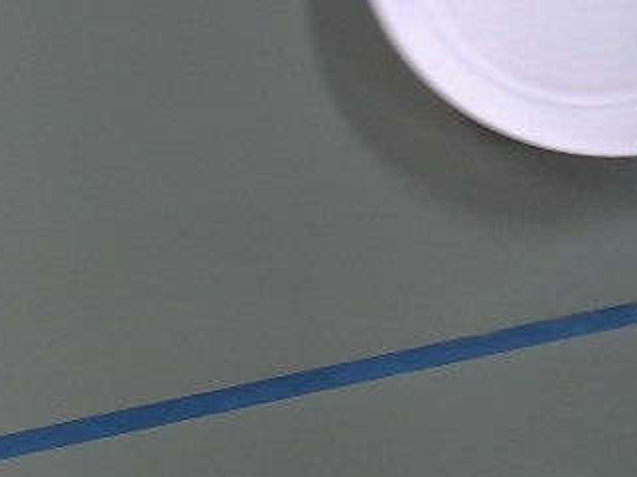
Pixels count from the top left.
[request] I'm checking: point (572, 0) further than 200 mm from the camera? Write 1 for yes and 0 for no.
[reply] 1
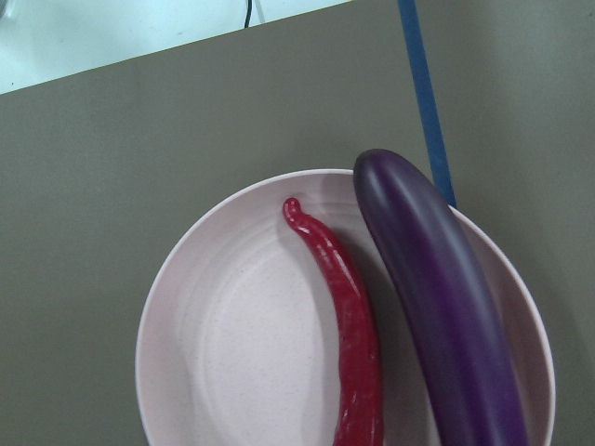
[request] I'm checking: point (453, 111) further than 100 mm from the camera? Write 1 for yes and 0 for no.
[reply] 1
